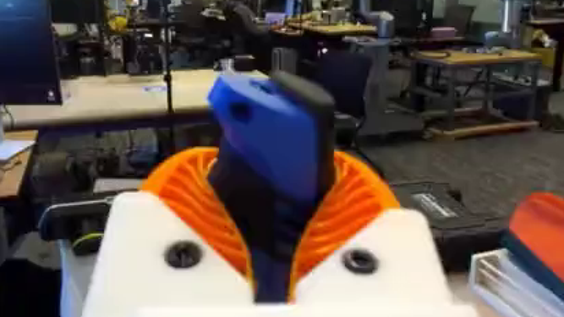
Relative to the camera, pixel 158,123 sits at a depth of 2.51 metres.
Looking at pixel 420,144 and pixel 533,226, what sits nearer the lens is pixel 533,226.
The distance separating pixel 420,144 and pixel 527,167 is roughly 0.78 metres.
